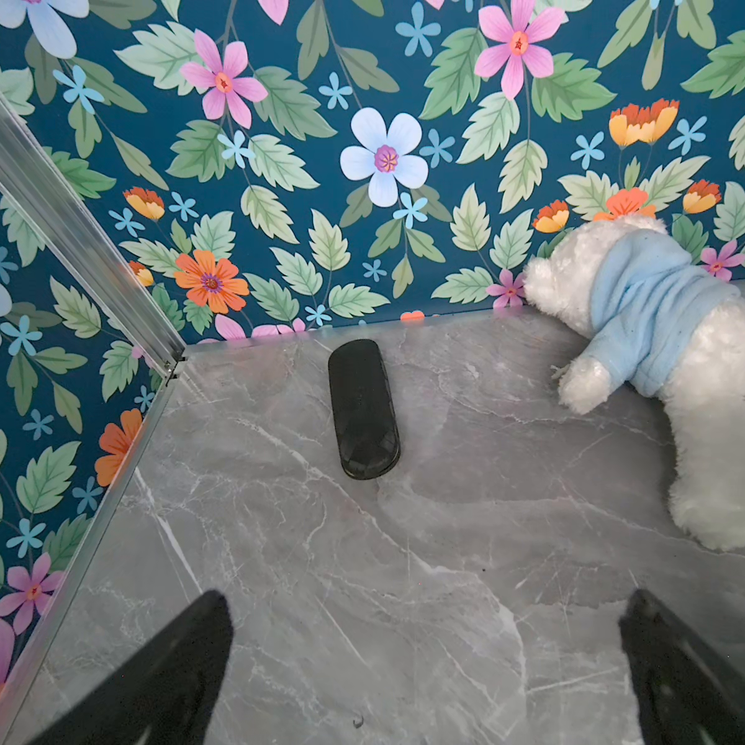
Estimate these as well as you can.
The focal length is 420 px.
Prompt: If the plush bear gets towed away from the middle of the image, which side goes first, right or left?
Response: Right.

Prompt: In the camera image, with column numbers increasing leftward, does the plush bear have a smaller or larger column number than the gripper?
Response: Smaller.

